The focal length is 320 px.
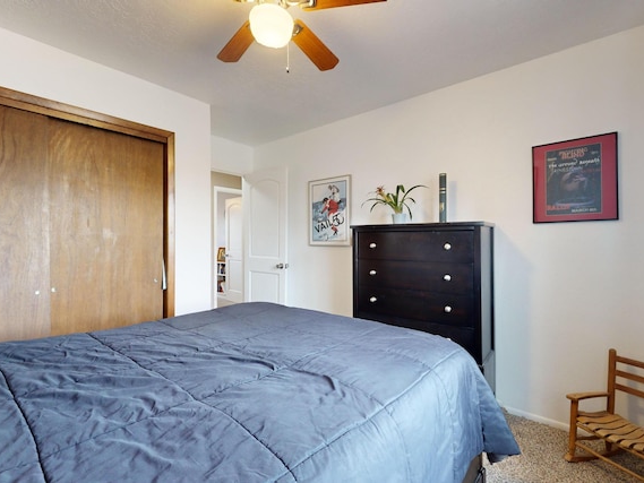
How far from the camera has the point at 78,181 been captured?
7.58 ft

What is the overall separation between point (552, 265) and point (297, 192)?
8.39 feet

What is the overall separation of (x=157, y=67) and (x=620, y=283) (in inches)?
136

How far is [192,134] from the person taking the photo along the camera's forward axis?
2955 millimetres

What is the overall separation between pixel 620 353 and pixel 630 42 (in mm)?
1903

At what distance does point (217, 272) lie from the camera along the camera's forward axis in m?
7.21

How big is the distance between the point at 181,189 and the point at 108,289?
3.30 feet

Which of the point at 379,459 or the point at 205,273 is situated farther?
the point at 205,273

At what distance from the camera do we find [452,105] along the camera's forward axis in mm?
2709

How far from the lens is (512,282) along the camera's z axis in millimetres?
2440

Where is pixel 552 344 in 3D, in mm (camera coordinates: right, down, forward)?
(1586, 710, 2283)

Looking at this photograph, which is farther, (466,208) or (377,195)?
(377,195)

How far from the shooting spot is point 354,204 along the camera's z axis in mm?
3343

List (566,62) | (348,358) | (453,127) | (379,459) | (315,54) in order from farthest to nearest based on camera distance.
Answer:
(453,127) > (566,62) > (315,54) > (348,358) > (379,459)

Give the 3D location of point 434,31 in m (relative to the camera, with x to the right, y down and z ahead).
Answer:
(0.68, -1.28, 2.00)

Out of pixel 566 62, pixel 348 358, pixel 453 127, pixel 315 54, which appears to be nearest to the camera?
pixel 348 358

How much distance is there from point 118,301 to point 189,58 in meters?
1.90

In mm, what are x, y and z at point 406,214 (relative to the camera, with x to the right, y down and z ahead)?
(736, -236, 2860)

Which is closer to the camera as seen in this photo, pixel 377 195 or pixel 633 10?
pixel 633 10

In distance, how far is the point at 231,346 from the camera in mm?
1324

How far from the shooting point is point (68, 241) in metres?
2.26

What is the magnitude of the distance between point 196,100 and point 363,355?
2.77 meters

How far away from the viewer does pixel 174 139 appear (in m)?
2.82
